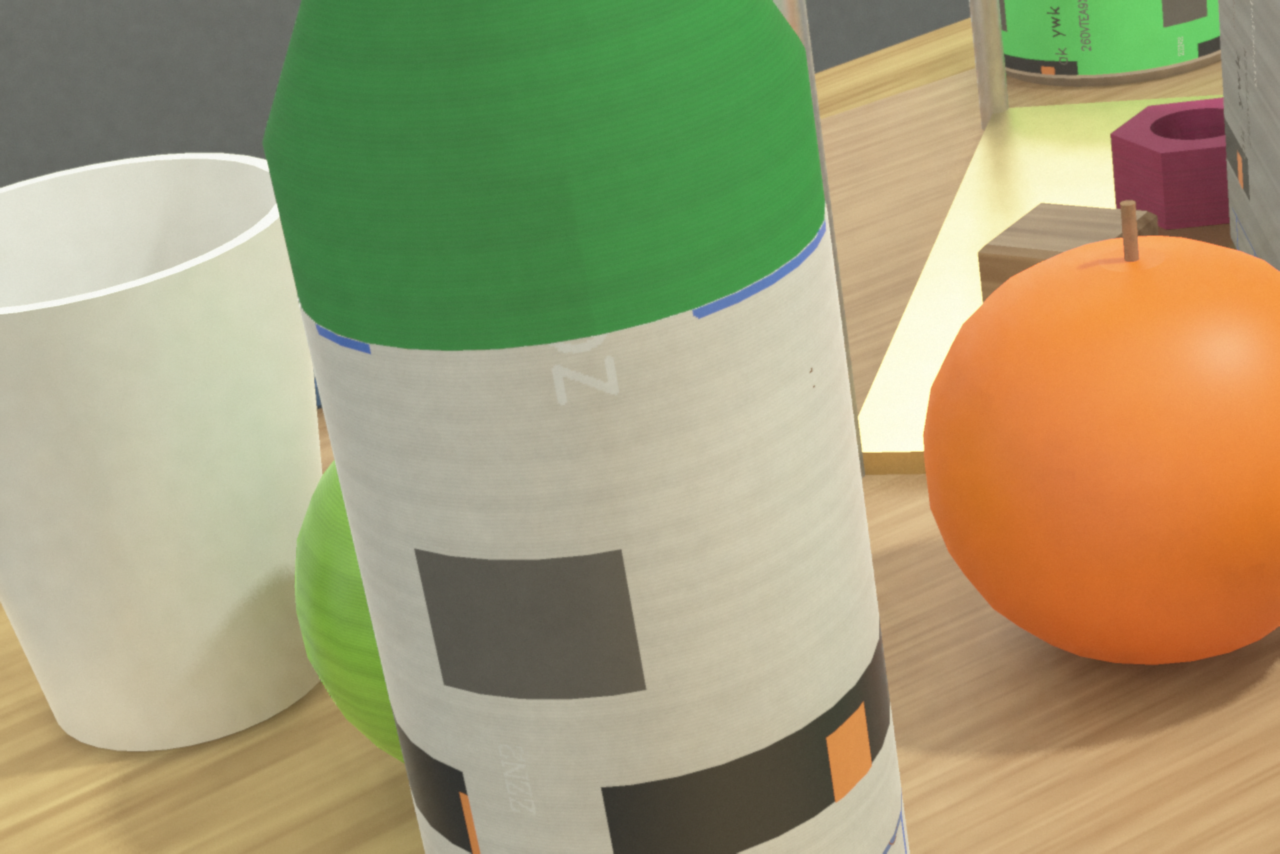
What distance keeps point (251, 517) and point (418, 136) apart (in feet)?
0.58

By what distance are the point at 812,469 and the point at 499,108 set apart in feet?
0.21

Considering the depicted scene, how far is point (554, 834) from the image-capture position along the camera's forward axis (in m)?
0.30

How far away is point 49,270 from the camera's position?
46.6 cm

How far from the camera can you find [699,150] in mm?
267

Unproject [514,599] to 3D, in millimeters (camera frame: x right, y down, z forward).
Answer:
(-15, 21, 285)

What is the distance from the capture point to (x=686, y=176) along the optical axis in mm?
266

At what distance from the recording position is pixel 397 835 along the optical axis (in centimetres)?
40.6

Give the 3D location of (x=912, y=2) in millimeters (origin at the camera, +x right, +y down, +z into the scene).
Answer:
(414, -645, 3574)

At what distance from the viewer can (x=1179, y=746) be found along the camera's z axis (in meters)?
0.39

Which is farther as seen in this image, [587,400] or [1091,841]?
[1091,841]

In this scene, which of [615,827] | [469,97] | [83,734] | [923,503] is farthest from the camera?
[923,503]

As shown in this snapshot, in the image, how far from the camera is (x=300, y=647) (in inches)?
17.65

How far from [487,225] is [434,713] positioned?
71 millimetres

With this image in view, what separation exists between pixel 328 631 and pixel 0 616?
14.7 centimetres

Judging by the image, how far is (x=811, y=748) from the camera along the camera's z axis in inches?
11.88

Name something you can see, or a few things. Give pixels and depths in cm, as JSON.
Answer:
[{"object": "cup", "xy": [154, 447], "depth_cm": 41.0}]

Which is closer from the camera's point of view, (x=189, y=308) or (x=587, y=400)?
(x=587, y=400)
